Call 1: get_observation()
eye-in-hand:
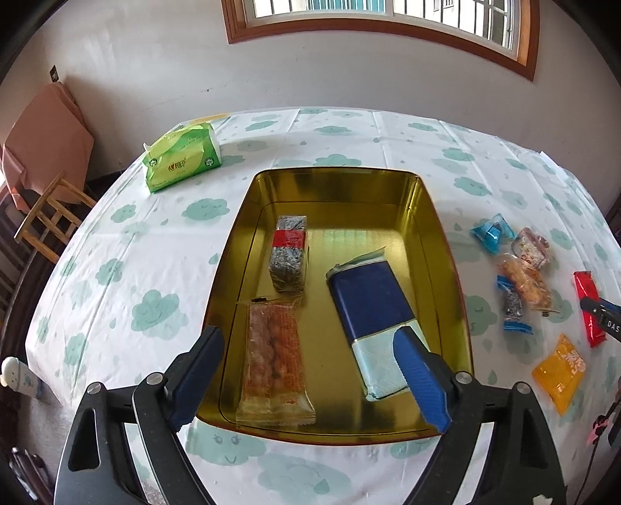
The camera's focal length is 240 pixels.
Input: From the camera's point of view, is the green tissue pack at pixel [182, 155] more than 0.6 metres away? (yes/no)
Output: No
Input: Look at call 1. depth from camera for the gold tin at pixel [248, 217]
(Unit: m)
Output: 0.218 metres
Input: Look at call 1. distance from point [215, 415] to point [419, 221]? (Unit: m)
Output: 0.255 metres
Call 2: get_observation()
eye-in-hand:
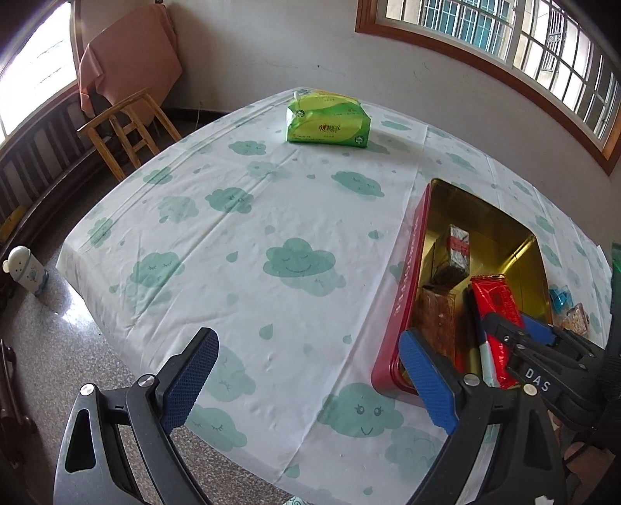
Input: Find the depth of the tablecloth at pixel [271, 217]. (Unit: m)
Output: 0.258 metres
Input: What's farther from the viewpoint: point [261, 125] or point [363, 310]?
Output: Point [261, 125]
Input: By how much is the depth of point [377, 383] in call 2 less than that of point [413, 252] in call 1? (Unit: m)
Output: 0.067 metres
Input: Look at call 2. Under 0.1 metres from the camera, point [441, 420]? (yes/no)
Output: Yes
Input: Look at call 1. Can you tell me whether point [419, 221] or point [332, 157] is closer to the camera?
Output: Point [419, 221]
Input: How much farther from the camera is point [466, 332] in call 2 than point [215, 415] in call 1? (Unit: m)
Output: 0.054 metres
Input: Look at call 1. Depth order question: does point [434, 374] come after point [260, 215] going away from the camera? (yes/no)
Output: No
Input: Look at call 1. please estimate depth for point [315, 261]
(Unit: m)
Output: 0.228 metres
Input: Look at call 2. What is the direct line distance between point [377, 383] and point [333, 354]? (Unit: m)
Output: 0.042 metres
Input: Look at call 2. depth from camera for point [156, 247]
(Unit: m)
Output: 0.229 metres
